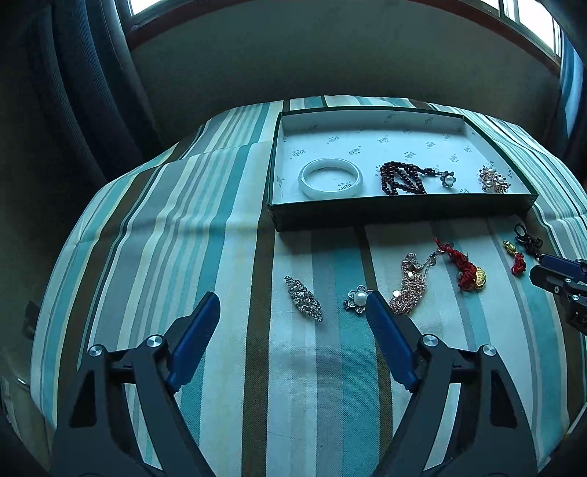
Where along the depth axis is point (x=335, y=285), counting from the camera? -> approx. 17.0 cm
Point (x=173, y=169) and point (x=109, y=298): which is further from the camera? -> point (x=173, y=169)
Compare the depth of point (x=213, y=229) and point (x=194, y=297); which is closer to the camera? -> point (x=194, y=297)
